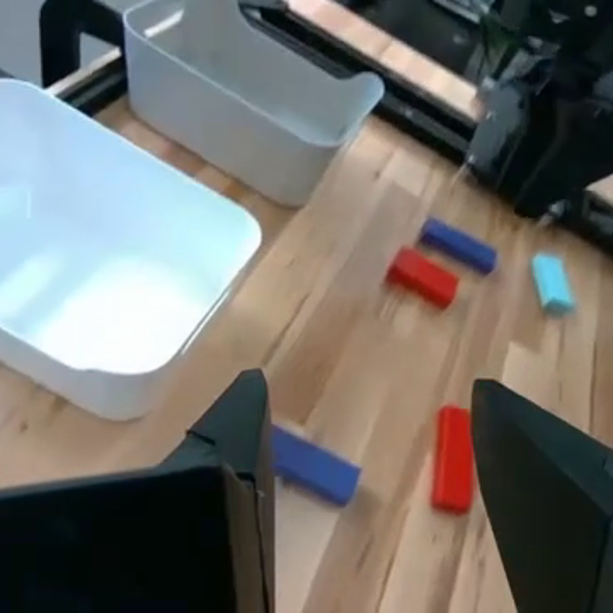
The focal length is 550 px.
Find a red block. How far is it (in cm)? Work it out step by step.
Location: (416, 273)
Opposite edges: (394, 262), (455, 292)
Size in pixels = √((455 - 394)² + (292 - 262)²) = 68 px
Physical size ≈ 6.1 cm
Distance = focal length · physical size / size in pixels = 550 · 6.1 / 68 = 49.3 cm
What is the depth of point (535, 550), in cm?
7.7
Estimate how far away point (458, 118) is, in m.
0.646
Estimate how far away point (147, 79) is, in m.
0.439
